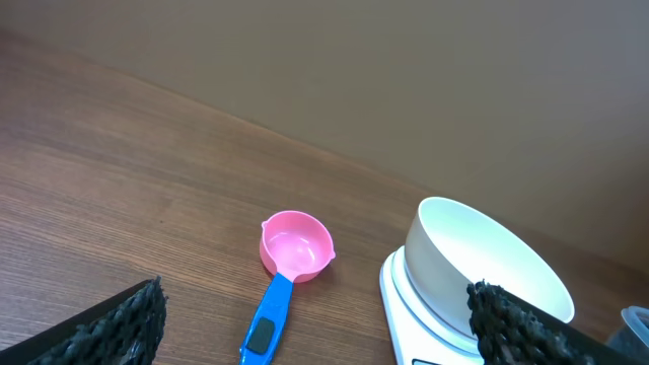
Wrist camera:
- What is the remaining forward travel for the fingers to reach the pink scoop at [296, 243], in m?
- 0.228 metres
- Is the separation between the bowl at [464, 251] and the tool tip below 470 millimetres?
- yes
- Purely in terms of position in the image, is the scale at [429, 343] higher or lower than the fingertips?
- lower
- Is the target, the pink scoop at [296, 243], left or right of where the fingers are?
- left
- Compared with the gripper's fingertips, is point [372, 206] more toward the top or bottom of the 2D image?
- top
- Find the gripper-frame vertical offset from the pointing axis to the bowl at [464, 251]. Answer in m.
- 0.182 metres down
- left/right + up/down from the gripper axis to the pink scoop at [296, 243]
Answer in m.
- 0.032 metres to the left, 0.149 metres down
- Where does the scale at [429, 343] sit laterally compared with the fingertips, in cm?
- 9.7 centimetres to the right
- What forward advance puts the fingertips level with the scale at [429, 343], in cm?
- 13.8 centimetres
